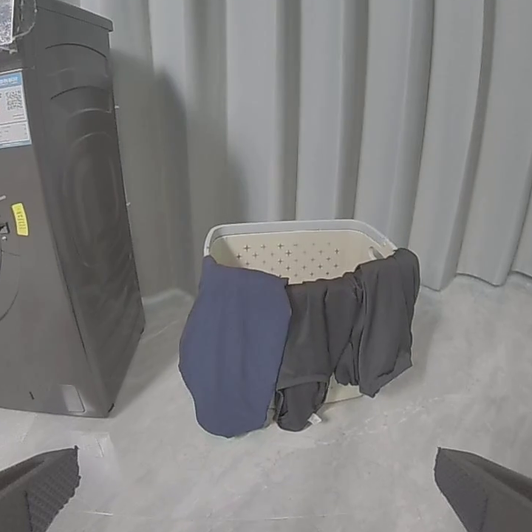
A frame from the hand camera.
**Distance of the basket at (298, 250) relative to the navy garment at (233, 338)?**
~13.0 in

**Looking at this photo, what's the depth of the navy garment at (233, 338)?**
~26.4 in

**Looking at the picture, what's the actual width of the navy garment at (233, 338)?**
~7.8 in

**Could you estimate how far the basket at (298, 250) is from the camera?**
~36.3 in

